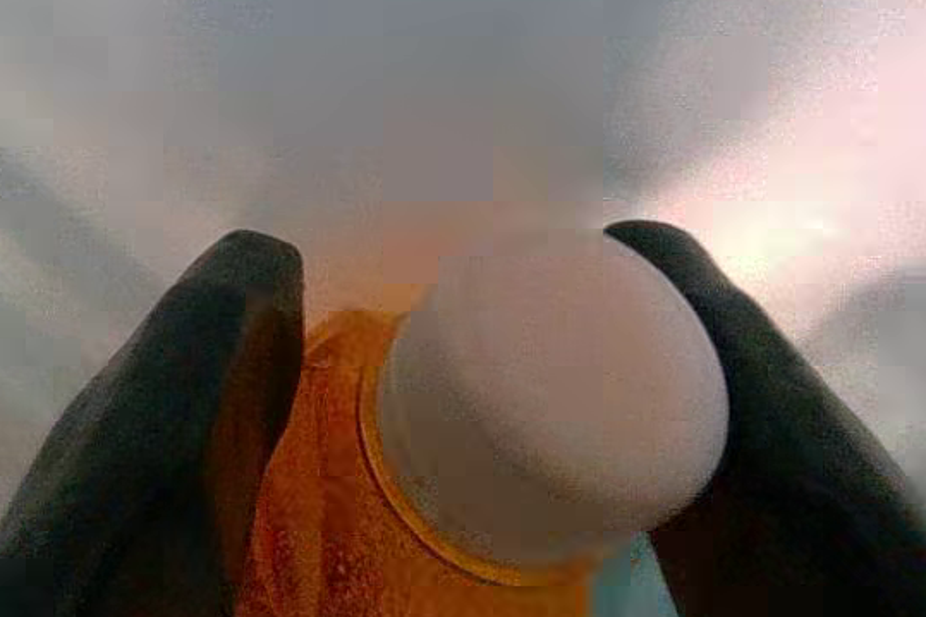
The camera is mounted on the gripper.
How wide do my fingers need to spread to hold the white cap?
a: 0.05 meters
b: 0.09 meters
c: 0.02 meters
d: 0.03 meters
d
Looking at this photo, what's the depth of the orange bottle?
a: 0.03 meters
b: 0.07 meters
c: 0.02 meters
d: 0.16 meters
b
